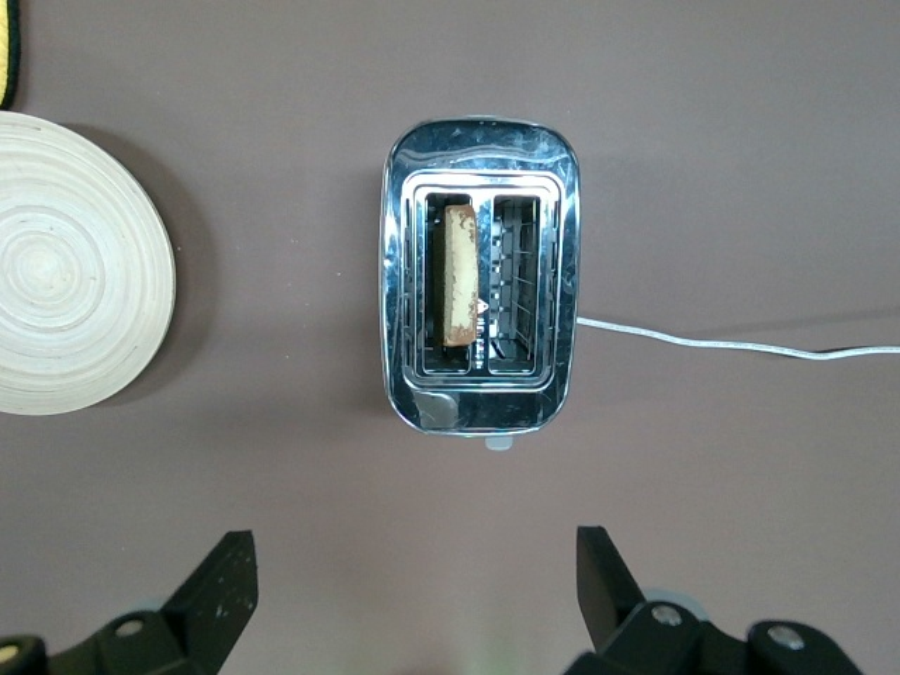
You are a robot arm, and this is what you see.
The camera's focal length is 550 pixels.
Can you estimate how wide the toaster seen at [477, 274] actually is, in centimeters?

approximately 15.3 centimeters

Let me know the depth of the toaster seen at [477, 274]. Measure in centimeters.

approximately 38.8 centimeters

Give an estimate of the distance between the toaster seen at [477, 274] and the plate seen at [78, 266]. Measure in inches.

approximately 17.9 inches

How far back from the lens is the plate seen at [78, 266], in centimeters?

approximately 57.1 centimeters

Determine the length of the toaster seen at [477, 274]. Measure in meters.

approximately 0.244 meters

